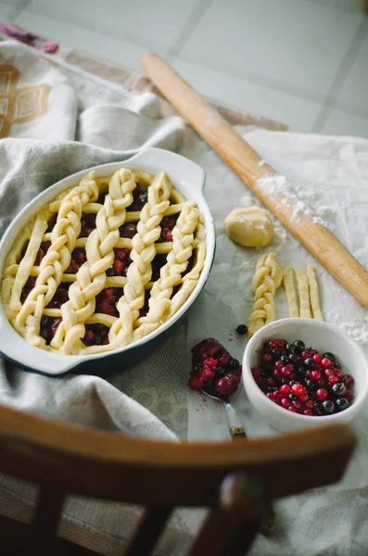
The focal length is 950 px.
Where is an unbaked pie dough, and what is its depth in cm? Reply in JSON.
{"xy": [264, 292], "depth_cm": 96.1}
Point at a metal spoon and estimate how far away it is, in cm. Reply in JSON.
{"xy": [234, 435], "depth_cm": 85.1}
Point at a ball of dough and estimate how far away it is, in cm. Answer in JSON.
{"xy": [249, 227], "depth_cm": 100.3}
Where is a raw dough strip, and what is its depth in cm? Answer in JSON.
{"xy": [94, 263], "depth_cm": 91.6}
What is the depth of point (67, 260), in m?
0.92
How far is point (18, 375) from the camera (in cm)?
87.7
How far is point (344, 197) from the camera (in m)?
1.07
